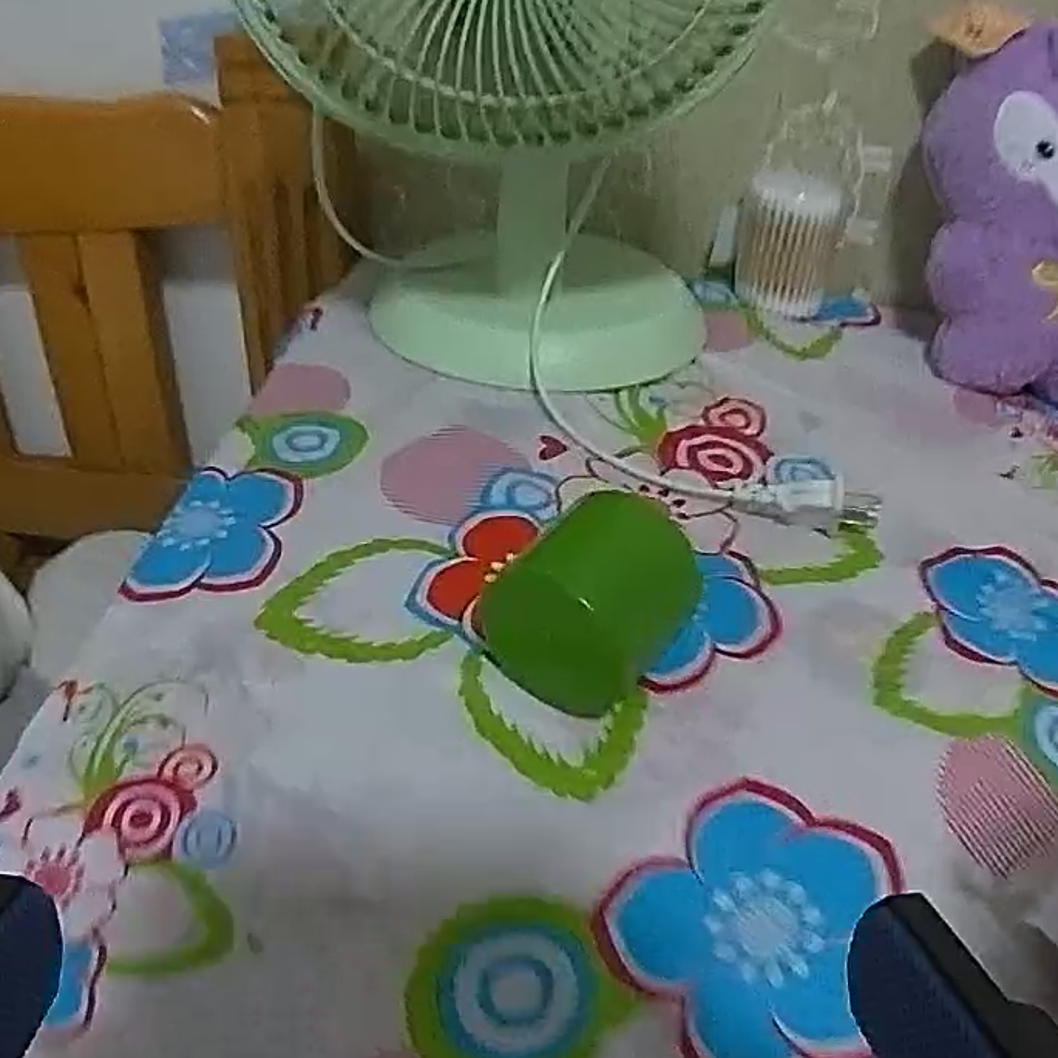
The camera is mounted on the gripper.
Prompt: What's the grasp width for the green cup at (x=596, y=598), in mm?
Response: Just about 48 mm.

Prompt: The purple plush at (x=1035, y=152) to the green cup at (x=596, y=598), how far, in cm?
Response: I get 36.4 cm.

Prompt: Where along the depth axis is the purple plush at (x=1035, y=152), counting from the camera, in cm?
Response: Around 37.2 cm.

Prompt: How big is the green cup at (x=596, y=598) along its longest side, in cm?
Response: It's 6.7 cm long.

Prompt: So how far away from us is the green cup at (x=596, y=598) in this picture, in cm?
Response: Maybe 25.6 cm.

